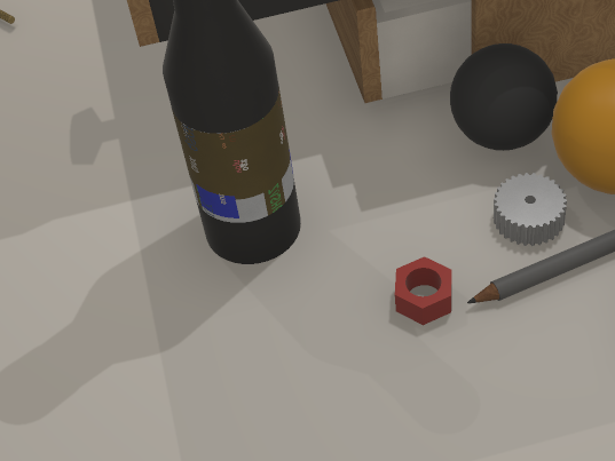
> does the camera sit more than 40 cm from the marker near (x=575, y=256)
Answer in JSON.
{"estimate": true}
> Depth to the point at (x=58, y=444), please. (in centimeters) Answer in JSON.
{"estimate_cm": 66}
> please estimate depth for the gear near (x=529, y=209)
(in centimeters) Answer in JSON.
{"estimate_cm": 71}
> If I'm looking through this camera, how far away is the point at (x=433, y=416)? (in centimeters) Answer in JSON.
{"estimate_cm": 65}
